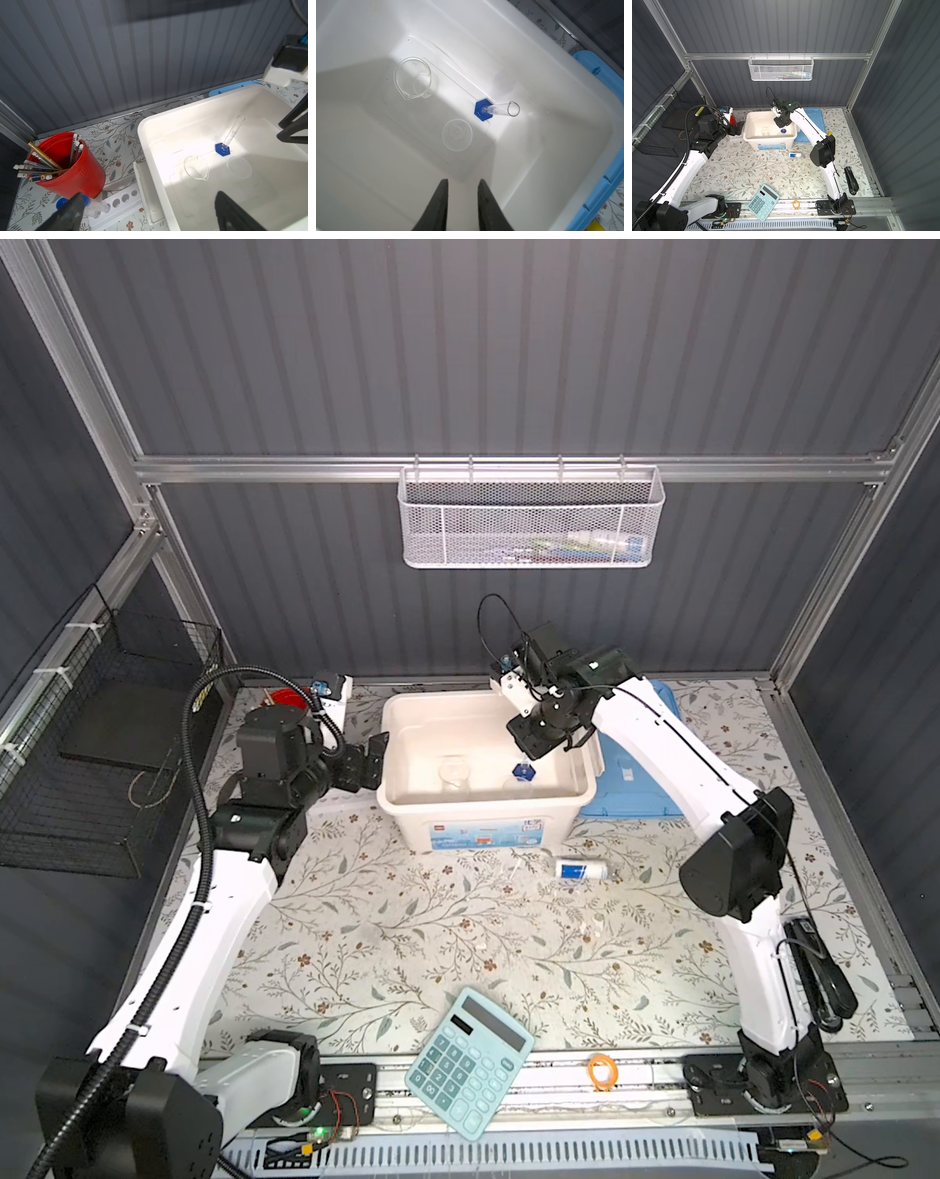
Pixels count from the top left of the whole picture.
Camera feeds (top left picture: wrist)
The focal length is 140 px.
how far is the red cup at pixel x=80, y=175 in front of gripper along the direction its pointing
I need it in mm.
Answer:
141 mm forward.
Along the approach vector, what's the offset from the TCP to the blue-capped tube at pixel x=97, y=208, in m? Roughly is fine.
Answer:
0.09 m or so.
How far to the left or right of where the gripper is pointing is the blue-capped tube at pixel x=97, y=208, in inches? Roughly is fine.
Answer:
For the blue-capped tube at pixel x=97, y=208: 4 in to the left.
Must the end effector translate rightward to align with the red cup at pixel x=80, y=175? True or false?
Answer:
False.
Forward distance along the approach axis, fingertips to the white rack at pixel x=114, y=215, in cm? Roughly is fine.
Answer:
That'd be 12 cm.
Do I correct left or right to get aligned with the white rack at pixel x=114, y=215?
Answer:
Left!
